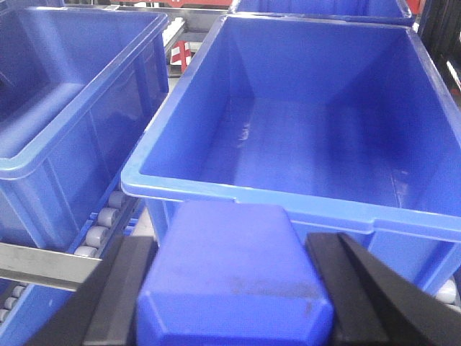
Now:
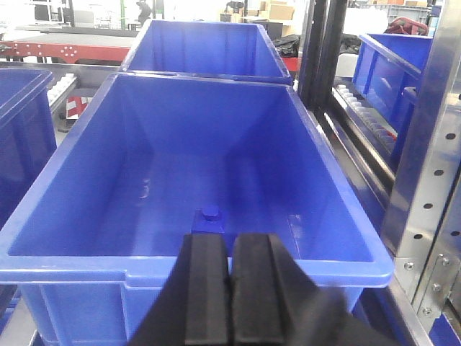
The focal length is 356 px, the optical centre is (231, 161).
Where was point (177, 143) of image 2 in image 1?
[279, 88]
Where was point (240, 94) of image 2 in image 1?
[352, 37]
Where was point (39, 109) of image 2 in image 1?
[155, 51]
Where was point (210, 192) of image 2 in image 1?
[309, 139]
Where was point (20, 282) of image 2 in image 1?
[147, 197]
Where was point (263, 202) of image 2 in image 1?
[365, 154]
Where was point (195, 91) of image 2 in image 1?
[302, 34]
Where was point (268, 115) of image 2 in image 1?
[381, 61]
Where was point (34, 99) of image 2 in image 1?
[153, 40]
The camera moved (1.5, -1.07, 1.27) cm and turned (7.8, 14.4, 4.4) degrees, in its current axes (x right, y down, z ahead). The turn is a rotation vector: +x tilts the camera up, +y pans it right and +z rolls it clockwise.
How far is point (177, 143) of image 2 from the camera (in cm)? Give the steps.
Same point in image 1: (279, 88)
Lens distortion: small
Corrected for the turn = (279, 88) rotated by (-7.8, -14.4, -4.4) degrees = (185, 138)
Parallax in x = 185 - 177 = 8 px, too small to triangulate
Estimated depth ≈ 74.6 cm
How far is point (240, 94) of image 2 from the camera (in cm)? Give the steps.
Same point in image 1: (352, 37)
Lens distortion: small
Corrected for the turn = (352, 37) rotated by (-7.8, -14.4, -4.4) degrees = (248, 89)
Parallax in x = 248 - 240 = 8 px, too small to triangulate
Estimated depth ≈ 70.9 cm
